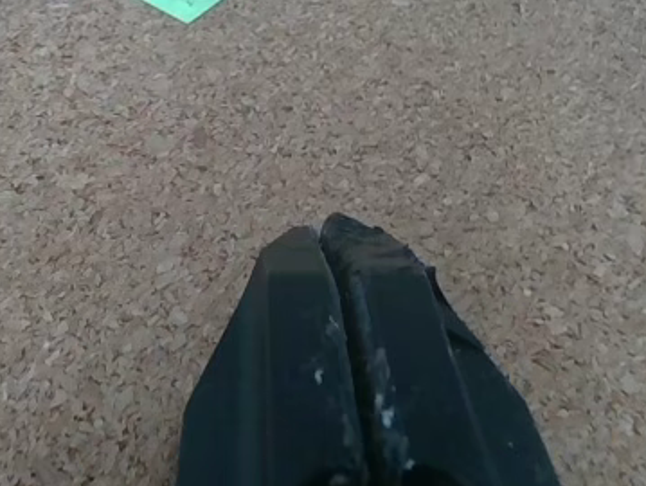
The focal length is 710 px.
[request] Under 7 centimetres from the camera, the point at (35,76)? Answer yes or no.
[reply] no
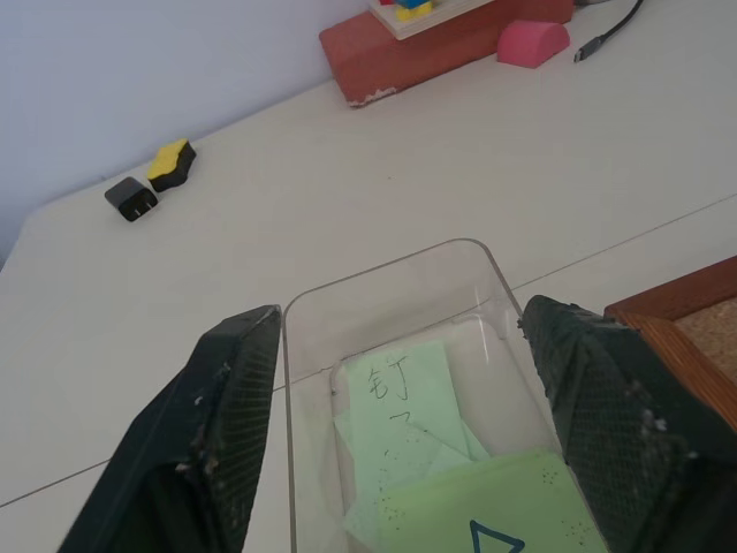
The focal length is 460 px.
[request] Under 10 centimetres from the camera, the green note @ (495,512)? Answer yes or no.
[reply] no
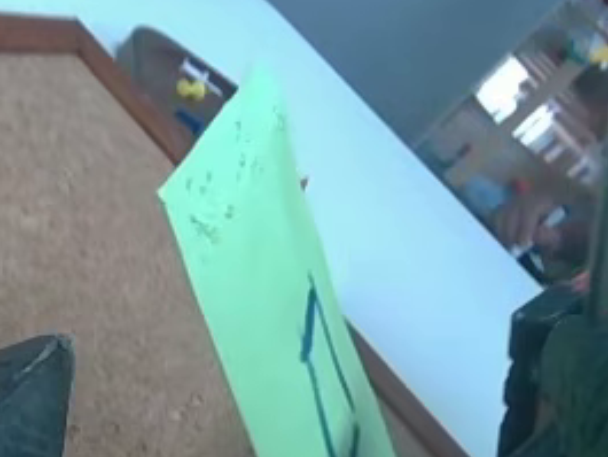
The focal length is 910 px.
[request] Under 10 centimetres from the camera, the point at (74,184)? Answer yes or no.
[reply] no
